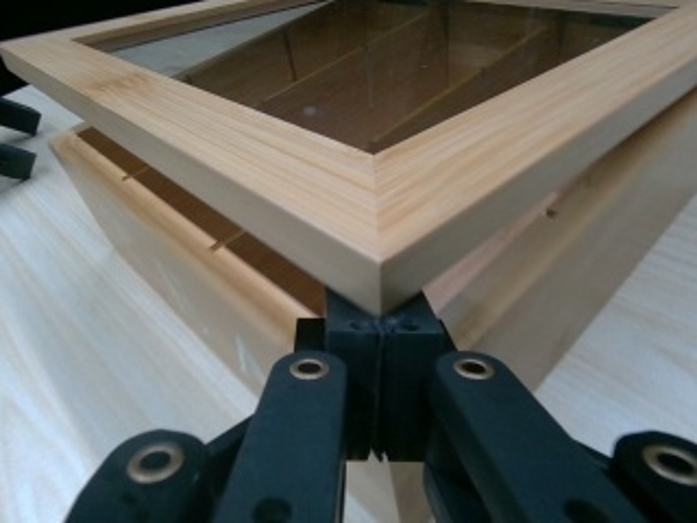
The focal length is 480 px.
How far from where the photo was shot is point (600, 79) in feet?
0.40

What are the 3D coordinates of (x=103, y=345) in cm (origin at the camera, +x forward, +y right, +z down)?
(22.7, -12.1, 4.1)

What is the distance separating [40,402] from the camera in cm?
20.7

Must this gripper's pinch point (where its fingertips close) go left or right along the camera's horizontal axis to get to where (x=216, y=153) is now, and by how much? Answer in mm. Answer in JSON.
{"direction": "left", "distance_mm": 30}

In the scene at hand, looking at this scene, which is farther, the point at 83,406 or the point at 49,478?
the point at 83,406

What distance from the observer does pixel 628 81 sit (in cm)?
11.8

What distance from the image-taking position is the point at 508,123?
99 mm

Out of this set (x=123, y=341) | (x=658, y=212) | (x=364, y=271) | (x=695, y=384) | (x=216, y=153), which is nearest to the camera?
(x=364, y=271)

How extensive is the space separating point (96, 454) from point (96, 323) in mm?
77

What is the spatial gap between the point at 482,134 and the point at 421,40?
0.21 m

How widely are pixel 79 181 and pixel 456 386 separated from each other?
22.9 centimetres

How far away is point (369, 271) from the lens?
7.3 cm

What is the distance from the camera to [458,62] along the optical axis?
28.2 cm

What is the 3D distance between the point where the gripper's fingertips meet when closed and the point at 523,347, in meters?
0.05

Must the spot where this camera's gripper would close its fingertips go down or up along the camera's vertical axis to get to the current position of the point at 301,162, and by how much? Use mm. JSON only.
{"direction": "up", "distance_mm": 26}

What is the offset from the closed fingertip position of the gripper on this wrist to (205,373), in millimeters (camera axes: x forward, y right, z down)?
(93, -65, 43)

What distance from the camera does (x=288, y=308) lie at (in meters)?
0.10

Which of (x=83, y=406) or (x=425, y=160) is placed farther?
(x=83, y=406)

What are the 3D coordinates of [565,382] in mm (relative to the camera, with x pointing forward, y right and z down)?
(180, 80, 45)

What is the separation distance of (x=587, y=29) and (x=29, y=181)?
39.5cm

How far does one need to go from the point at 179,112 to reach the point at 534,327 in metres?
0.11

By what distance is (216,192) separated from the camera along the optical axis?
0.320 feet

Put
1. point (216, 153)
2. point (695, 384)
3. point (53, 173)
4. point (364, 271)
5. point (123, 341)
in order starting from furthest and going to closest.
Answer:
point (53, 173) → point (123, 341) → point (695, 384) → point (216, 153) → point (364, 271)

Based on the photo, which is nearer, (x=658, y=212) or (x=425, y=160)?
(x=425, y=160)

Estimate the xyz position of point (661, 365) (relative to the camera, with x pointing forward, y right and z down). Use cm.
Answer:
(18.0, 11.5, 3.8)

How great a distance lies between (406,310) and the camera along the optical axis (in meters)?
0.08

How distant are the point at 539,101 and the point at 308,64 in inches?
8.22
